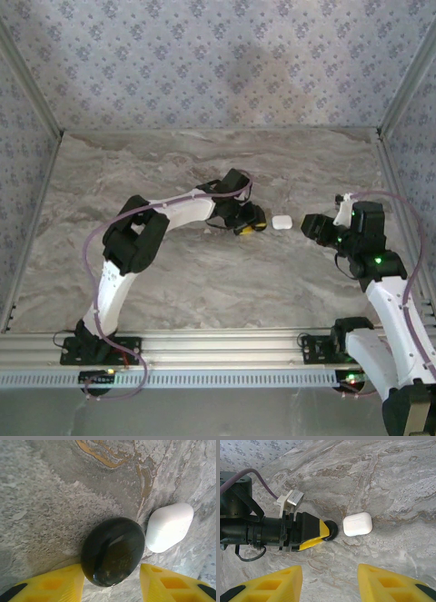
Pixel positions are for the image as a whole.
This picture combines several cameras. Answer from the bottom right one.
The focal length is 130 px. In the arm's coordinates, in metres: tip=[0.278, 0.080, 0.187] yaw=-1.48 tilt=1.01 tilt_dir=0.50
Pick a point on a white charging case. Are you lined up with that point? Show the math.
White charging case: at (357, 524)
Going straight down, the gripper lands at: (383, 577)
Offset right in the image ≈ -0.027 m
Offset up in the image ≈ 0.098 m
Image right, in the arm's axes = (cos(yaw), sin(yaw)) = (cos(-1.48), sin(-1.48)) = (0.091, -0.996)
Image up, in the arm's axes = (-sin(yaw), cos(yaw)) = (0.996, 0.091)
Move = offset right * image right + offset up * image up = -0.027 * (0.091, -0.996) + 0.098 * (0.996, 0.091) = (0.095, 0.036) m
Target = tip + move = (0.278, 0.080) + (0.095, 0.036) = (0.373, 0.116) m
Distance to move = sqrt(0.095^2 + 0.036^2) = 0.102 m
Lined up (within 0.02 m)? 0.102 >= 0.02, so no
